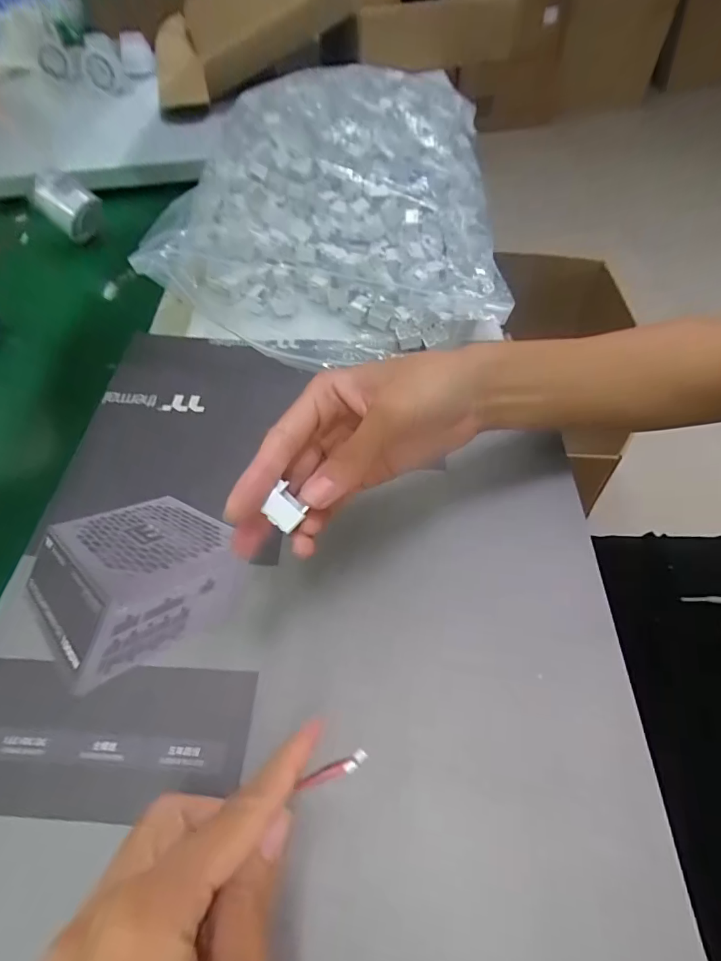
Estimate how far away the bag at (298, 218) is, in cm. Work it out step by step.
Endpoints: (129, 257), (494, 254)
Actual span: about 33.5 cm
Span in pixels = sqrt((494 - 129)^2 + (257 - 254)^2) = 365 px
Focal length: about 450 px
Depth = focal length * actual span / span in pixels = 450 * 33.5 / 365 = 41.3 cm
